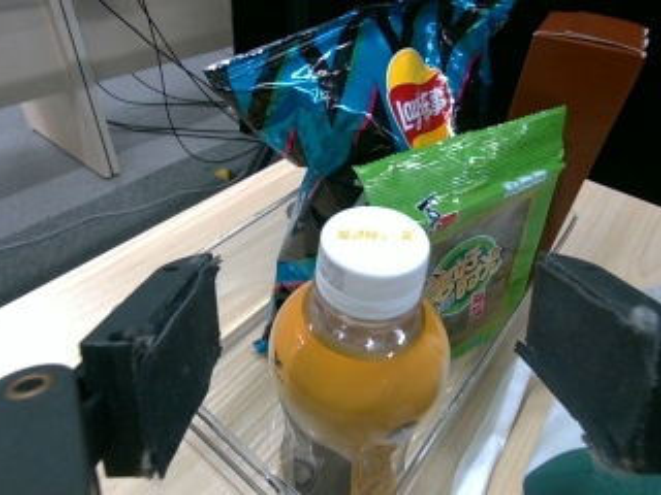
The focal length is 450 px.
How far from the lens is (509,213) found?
0.22 metres

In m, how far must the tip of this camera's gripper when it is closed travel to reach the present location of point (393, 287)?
0.01

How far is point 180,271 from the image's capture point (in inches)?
3.59

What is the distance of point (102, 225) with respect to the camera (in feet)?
4.58

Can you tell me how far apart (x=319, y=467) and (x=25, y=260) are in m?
1.39

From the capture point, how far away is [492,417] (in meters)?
0.26

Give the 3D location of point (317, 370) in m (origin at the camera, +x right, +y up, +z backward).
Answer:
(-0.004, -0.036, -0.133)

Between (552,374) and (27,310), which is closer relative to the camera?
(552,374)

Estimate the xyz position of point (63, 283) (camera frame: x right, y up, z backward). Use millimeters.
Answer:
(-199, -27, -336)

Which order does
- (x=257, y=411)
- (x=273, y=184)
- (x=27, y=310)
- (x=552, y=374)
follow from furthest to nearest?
(x=273, y=184) → (x=27, y=310) → (x=257, y=411) → (x=552, y=374)

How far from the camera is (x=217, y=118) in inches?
77.29

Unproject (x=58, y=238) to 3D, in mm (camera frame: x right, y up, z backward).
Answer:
(-807, 28, -1341)

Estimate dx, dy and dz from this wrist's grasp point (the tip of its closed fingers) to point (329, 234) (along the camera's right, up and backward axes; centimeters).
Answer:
(-1.2, 0.6, -1.0)

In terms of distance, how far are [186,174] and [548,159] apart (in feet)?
5.15

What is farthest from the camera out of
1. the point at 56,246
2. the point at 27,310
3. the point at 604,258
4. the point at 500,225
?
the point at 56,246

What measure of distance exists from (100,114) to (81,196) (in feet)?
0.92

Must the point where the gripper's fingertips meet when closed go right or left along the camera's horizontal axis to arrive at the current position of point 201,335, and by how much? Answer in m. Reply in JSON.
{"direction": "left", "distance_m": 0.038}

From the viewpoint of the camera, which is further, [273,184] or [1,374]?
[273,184]

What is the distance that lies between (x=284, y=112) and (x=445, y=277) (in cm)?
11.2

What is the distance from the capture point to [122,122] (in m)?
1.89

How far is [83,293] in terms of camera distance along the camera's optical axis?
32.9 centimetres

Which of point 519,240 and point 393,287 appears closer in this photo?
point 393,287

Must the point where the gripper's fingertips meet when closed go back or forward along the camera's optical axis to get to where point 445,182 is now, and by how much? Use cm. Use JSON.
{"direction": "forward", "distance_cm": 8.4}

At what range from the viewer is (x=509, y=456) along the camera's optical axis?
25.1cm

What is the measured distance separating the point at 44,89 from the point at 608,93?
1506 millimetres

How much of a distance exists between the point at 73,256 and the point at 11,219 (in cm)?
29.6

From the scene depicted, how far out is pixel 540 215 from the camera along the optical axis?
0.24 metres
